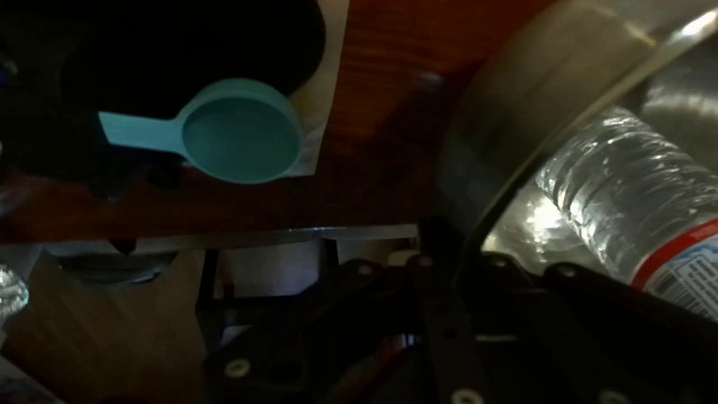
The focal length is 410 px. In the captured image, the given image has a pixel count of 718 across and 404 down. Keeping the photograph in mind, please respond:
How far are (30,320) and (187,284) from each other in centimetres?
81.5

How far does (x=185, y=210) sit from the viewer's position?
335 mm

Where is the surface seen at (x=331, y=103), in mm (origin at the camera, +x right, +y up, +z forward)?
(-22, 71, 291)

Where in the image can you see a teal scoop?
(241, 141)

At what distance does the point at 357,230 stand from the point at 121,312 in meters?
2.191

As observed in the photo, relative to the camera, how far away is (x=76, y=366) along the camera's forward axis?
2416mm

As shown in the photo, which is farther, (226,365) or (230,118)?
(230,118)

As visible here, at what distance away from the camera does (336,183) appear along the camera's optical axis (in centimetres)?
34.1

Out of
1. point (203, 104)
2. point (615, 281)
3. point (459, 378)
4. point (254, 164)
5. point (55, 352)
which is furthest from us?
point (55, 352)

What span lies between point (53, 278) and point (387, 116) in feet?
7.091

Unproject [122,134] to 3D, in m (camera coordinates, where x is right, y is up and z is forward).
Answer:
(-0.137, 0.040, 0.237)

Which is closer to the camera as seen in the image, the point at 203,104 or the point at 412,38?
the point at 203,104

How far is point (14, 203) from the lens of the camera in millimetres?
313

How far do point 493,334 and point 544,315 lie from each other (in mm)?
18

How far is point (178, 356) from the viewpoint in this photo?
2.498 metres

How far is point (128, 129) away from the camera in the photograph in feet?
0.769

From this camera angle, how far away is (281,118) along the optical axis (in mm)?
239

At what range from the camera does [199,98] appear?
0.223 meters
